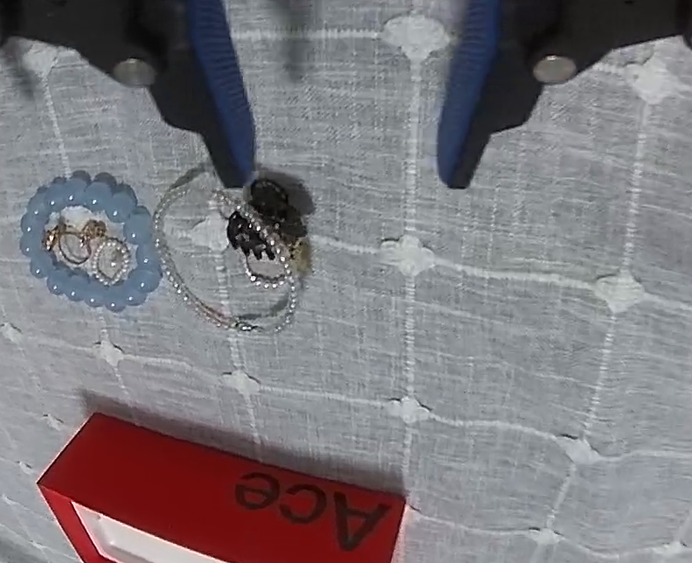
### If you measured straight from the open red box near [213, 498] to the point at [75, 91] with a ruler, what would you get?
Looks like 18.5 centimetres.

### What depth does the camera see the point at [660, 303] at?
It's about 15.8 centimetres away.

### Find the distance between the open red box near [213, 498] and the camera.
Approximately 23.0 centimetres.

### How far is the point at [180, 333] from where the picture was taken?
Looks like 22.2 centimetres.

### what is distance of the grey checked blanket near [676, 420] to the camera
17.7 centimetres, roughly.

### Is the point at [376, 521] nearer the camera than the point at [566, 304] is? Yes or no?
No.

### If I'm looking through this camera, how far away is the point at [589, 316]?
The depth is 16.7 centimetres.

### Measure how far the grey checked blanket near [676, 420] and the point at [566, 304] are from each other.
I get 7.3 centimetres.

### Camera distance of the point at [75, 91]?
Looks like 17.5 centimetres.

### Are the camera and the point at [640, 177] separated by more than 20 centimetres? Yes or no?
No.

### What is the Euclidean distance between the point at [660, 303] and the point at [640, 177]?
Somewhere around 4.5 centimetres.

